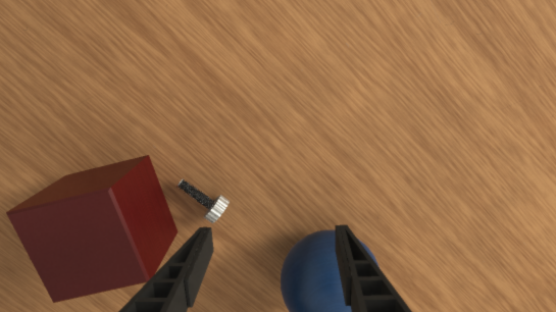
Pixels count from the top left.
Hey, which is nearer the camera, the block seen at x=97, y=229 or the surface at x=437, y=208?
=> The block seen at x=97, y=229
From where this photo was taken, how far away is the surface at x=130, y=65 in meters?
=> 0.238 m
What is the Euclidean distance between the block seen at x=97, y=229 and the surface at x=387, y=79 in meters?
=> 0.194 m
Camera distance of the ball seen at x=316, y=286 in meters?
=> 0.214 m
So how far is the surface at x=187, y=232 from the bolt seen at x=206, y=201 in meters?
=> 0.038 m
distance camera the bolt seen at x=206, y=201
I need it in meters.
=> 0.251 m
